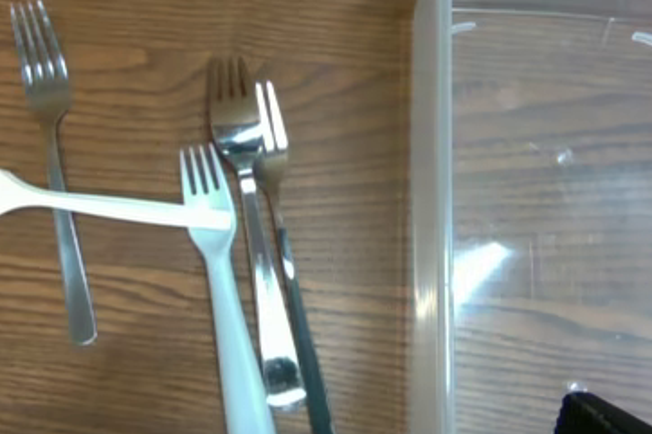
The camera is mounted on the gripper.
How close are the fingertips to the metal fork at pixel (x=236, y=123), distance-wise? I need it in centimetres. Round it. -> around 23 cm
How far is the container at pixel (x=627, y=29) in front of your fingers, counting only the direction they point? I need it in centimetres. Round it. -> around 27 cm
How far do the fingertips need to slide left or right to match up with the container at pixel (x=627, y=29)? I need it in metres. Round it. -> 0.20 m right
